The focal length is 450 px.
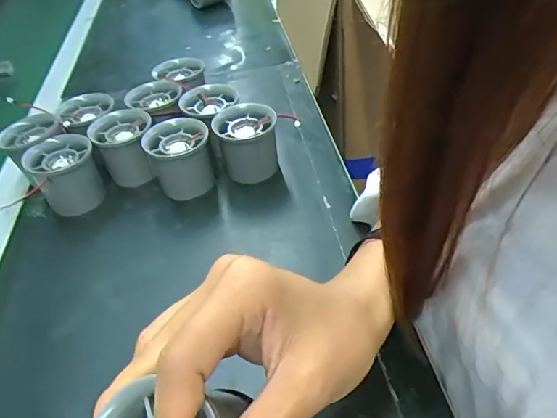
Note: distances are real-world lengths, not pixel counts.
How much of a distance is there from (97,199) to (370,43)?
12.85 inches

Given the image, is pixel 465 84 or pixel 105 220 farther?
pixel 105 220

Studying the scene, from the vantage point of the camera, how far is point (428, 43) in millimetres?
131

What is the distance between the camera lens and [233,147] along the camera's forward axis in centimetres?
38.0

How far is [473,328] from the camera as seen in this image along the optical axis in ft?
0.57

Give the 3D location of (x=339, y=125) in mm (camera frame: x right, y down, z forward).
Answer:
(75, -104, 564)

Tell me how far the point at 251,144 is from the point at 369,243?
15.8 centimetres

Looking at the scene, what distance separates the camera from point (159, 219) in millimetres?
394

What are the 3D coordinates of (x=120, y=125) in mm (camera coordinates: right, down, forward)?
(-146, -77, 419)

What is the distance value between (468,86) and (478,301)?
8.1 cm

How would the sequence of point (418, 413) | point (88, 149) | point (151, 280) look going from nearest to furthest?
point (418, 413) → point (151, 280) → point (88, 149)

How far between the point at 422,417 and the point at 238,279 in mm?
151

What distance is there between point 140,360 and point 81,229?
0.24 metres

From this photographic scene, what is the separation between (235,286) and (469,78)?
10.4 cm

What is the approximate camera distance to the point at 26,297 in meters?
0.34

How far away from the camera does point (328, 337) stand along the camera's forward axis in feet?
0.59

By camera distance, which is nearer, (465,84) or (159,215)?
(465,84)

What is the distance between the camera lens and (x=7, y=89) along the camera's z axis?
0.62m

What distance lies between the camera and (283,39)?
0.67 meters

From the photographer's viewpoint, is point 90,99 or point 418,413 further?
point 90,99

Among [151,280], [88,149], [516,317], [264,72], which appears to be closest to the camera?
[516,317]

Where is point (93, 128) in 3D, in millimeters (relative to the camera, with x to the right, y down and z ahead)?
(-167, -72, 409)

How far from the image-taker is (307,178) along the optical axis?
0.41m
